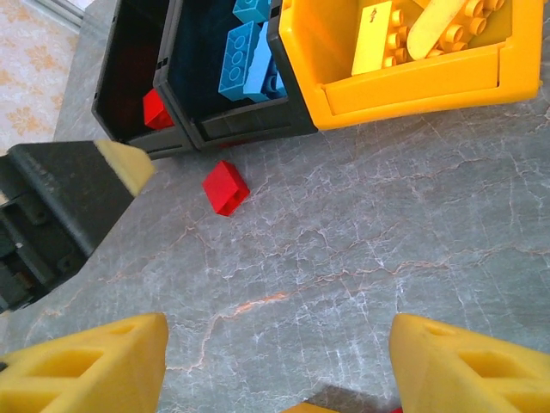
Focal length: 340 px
I'm about to grab the red lego located at x=226, y=189. How wide is it in metres? Round it. Just the number.
Answer:
0.04
the red lego located at x=226, y=189 vs the orange-yellow bin, which is further away
Answer:
red lego
